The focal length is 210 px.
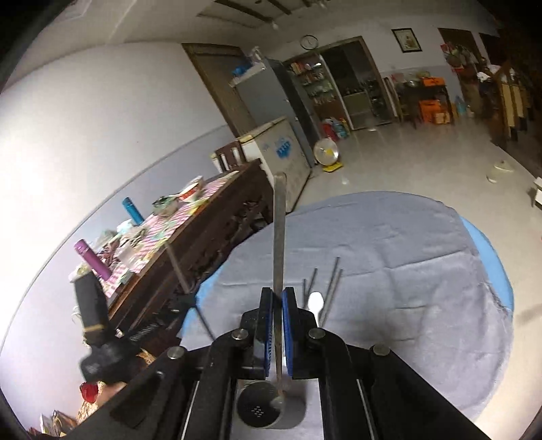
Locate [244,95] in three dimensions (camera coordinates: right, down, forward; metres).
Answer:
(-0.420, -1.987, 2.371)

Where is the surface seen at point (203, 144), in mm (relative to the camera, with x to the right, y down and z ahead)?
(-727, -975, 1893)

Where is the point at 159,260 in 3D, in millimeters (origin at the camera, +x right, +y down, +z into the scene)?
(-340, 62, 550)

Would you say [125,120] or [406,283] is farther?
[125,120]

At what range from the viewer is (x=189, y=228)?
25.72 inches

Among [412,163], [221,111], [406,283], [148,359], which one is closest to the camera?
[148,359]

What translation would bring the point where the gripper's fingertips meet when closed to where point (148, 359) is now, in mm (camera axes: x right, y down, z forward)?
(-147, 104, 50)

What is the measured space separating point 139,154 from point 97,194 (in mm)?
484

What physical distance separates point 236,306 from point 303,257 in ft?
0.752

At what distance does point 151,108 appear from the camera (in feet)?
4.463

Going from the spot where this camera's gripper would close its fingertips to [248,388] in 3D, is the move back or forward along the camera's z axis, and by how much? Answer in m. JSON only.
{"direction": "forward", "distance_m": 0.122}

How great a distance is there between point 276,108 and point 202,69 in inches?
44.43

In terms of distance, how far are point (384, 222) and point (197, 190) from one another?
75.6 cm

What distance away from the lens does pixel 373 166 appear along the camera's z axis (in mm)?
2154

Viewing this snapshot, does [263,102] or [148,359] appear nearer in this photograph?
[148,359]

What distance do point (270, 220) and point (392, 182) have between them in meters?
1.412

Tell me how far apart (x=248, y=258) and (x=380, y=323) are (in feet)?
1.549

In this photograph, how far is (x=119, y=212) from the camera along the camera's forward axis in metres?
1.179

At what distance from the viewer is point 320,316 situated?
16.00 inches

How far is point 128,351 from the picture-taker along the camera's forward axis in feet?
0.481

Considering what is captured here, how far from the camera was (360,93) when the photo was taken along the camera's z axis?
3.447m

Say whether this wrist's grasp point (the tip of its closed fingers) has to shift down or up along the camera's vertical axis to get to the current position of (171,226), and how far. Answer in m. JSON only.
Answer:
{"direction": "up", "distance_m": 0.085}

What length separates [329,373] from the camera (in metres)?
0.057

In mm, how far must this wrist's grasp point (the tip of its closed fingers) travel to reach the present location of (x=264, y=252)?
550

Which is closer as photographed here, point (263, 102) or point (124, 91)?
point (124, 91)

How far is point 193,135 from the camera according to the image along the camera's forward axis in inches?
70.57

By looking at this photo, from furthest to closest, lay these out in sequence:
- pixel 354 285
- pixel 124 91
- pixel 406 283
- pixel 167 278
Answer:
1. pixel 124 91
2. pixel 167 278
3. pixel 354 285
4. pixel 406 283
